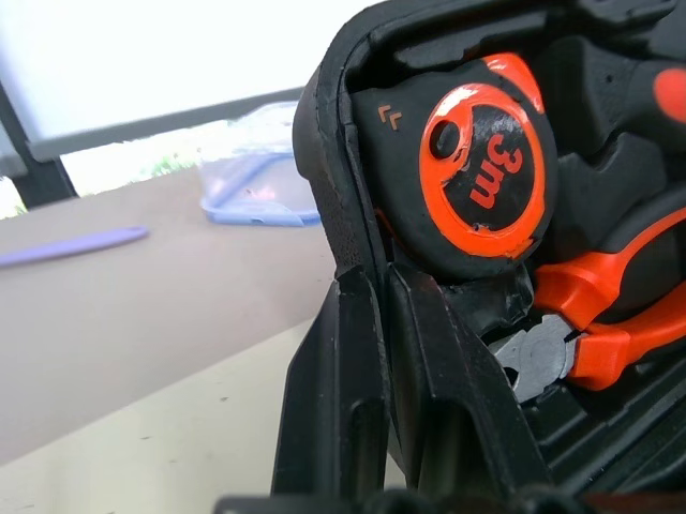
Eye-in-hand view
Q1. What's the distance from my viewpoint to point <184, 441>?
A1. Somewhere near 187 millimeters.

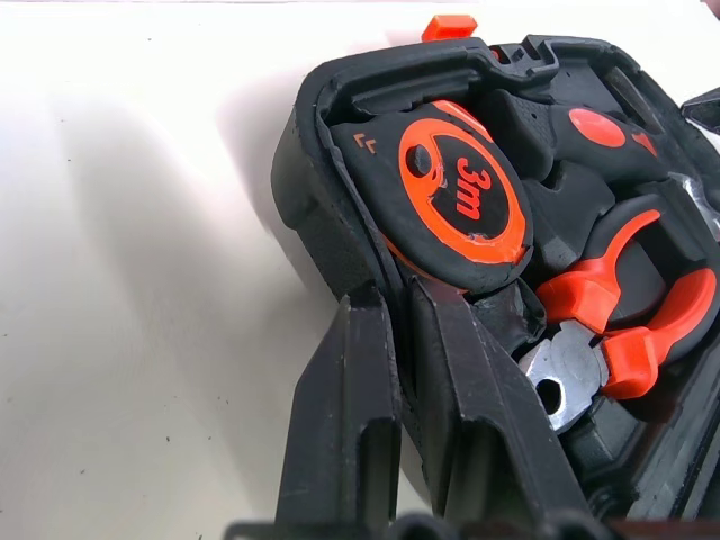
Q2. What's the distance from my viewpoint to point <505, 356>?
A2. Somewhere near 72 millimeters.

